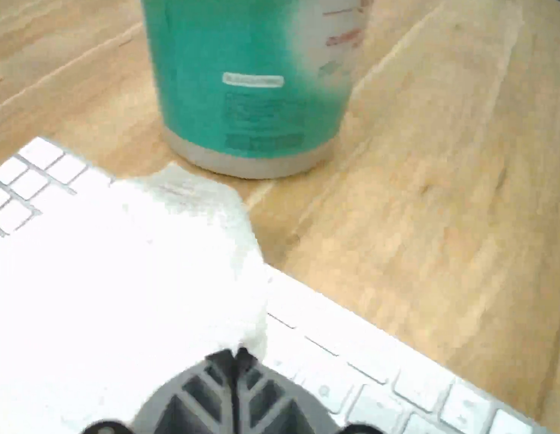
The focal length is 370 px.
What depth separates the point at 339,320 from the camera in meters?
0.142

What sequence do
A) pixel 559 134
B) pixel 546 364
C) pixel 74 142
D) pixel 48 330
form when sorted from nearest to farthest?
pixel 48 330 → pixel 546 364 → pixel 74 142 → pixel 559 134

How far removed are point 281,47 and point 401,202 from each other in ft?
0.336

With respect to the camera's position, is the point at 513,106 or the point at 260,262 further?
the point at 513,106

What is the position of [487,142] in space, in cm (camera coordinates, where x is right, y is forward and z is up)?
(13.5, 24.4, 5.0)

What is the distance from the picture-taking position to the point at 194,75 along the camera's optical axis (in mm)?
155

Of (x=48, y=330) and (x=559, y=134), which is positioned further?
(x=559, y=134)

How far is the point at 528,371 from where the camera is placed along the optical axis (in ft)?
0.478

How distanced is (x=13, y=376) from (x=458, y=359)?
6.94 inches

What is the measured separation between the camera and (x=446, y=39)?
1.122ft

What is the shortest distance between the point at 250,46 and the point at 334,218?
0.290ft

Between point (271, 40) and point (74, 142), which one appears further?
point (74, 142)

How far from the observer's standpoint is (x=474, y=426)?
0.396ft

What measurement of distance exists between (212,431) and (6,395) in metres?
0.098

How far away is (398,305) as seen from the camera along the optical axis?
16.0 centimetres

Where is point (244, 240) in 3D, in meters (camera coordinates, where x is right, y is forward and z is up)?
(-0.015, 0.160, -0.009)

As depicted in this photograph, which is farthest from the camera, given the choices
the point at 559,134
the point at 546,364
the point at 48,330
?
the point at 559,134

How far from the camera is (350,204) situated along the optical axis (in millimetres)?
195

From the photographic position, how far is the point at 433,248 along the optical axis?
18.3cm

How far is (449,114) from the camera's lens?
259 millimetres

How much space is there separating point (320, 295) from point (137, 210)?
92mm

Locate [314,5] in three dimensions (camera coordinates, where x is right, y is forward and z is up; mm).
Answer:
(13, 133, 76)

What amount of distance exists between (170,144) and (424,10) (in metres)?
0.328
